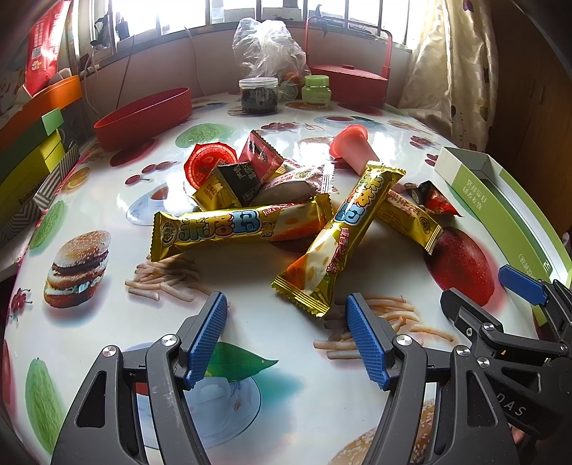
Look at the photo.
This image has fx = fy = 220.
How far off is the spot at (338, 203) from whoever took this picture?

0.180 m

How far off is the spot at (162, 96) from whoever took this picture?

0.379 m

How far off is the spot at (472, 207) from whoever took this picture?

0.178 m

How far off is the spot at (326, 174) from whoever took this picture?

0.145 m

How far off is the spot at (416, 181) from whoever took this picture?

0.209 m

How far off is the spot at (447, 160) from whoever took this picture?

0.200 m

